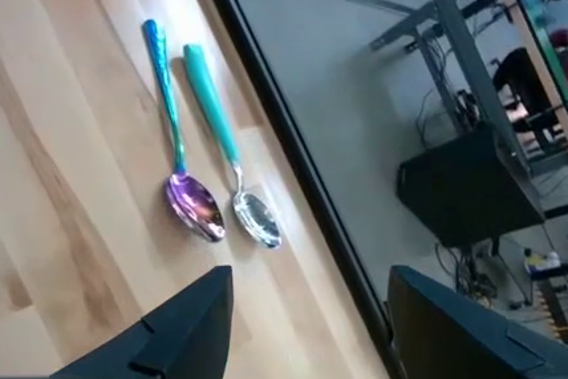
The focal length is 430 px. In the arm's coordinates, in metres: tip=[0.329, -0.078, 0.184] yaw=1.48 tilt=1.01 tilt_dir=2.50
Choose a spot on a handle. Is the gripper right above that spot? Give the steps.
Handle: pixel (193, 51)
Where the gripper would land: (75, 363)
Error right in the picture ≈ 0.043 m
Error up in the picture ≈ 0.263 m
Picture right, in the arm's axes = (cos(yaw), sin(yaw)) = (cos(1.48), sin(1.48)) = (0.091, 0.996)
Picture up, in the arm's axes = (-sin(yaw), cos(yaw)) = (-0.996, 0.091)
Move = error right * picture right + error up * picture up = 0.043 * (0.091, 0.996) + 0.263 * (-0.996, 0.091) = (-0.258, 0.067) m
New position = tip + move = (0.329, -0.078) + (-0.258, 0.067) = (0.071, -0.011) m
Distance to move = sqrt((-0.258)^2 + 0.067^2) = 0.267 m
Lined up (within 0.02 m)? 0.267 >= 0.02, so no
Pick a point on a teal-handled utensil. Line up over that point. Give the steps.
Teal-handled utensil: pixel (254, 213)
Where the gripper would land: (75, 363)
Error right in the picture ≈ 0.120 m
Error up in the picture ≈ 0.132 m
Picture right, in the arm's axes = (cos(yaw), sin(yaw)) = (cos(1.48), sin(1.48)) = (0.091, 0.996)
Picture up, in the arm's axes = (-sin(yaw), cos(yaw)) = (-0.996, 0.091)
Move = error right * picture right + error up * picture up = 0.120 * (0.091, 0.996) + 0.132 * (-0.996, 0.091) = (-0.121, 0.132) m
New position = tip + move = (0.329, -0.078) + (-0.121, 0.132) = (0.208, 0.054) m
Distance to move = sqrt((-0.121)^2 + 0.132^2) = 0.179 m
Lined up before moving (within 0.02 m)? 0.179 >= 0.02, so no
